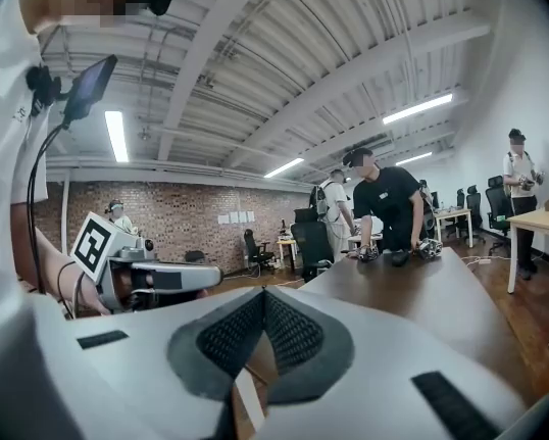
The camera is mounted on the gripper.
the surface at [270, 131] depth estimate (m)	2.46
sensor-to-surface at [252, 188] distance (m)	4.73
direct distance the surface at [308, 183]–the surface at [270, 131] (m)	3.46
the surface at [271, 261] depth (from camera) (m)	4.29
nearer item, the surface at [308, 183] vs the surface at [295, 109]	surface at [295, 109]
